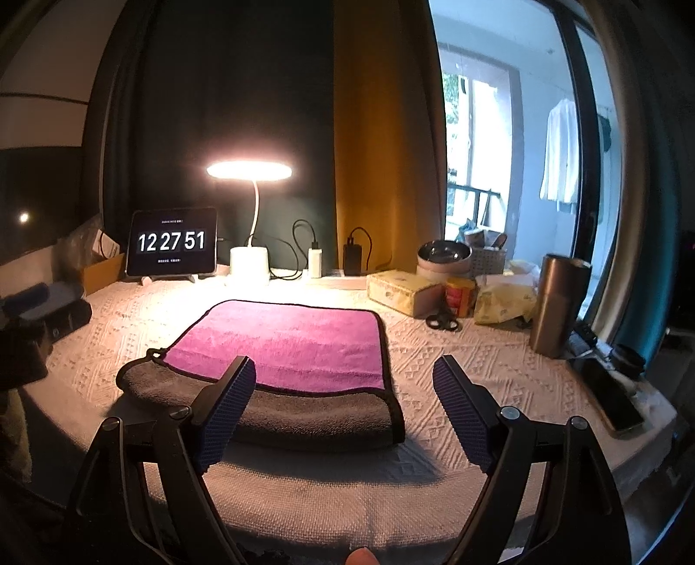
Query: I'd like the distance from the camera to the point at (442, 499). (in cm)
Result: approximately 14.8 centimetres
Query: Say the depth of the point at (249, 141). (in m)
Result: approximately 0.563 metres
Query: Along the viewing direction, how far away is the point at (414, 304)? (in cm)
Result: approximately 45.9 centimetres
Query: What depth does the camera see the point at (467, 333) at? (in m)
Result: approximately 0.412 metres
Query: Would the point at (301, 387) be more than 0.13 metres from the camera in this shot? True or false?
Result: true
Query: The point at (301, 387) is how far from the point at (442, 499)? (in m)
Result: approximately 0.186 metres
